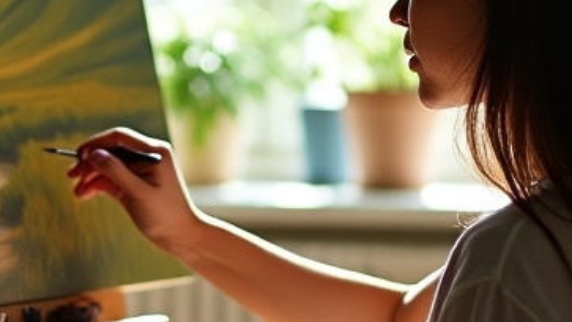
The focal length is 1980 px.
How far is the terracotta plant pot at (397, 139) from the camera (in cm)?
293.0
